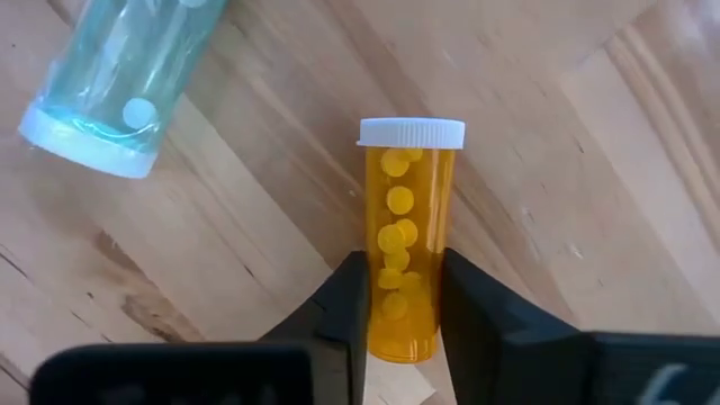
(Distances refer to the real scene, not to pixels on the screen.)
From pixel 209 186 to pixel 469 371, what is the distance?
0.271ft

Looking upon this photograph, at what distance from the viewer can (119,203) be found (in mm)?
103

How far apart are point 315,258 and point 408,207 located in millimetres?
34

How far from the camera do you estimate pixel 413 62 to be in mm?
104

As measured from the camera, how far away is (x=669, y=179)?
0.113m

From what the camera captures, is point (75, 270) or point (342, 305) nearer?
point (342, 305)

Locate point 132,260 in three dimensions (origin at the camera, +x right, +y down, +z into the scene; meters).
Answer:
(-0.069, 0.017, 0.105)

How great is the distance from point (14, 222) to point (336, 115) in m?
0.096

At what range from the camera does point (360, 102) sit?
10.4 cm

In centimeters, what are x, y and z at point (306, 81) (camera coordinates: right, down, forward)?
(-1.7, -3.4, 10.2)

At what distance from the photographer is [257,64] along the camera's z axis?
0.101m

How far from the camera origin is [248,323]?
110 mm

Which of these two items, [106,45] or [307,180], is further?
[307,180]

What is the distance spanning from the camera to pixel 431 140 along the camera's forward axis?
8.8 centimetres

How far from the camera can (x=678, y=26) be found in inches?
4.21
